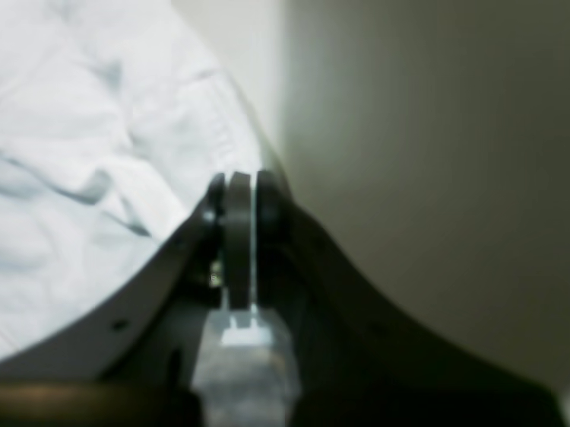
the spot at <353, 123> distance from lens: 0.14 metres
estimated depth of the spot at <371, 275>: 0.13 metres
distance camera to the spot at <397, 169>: 0.13 metres
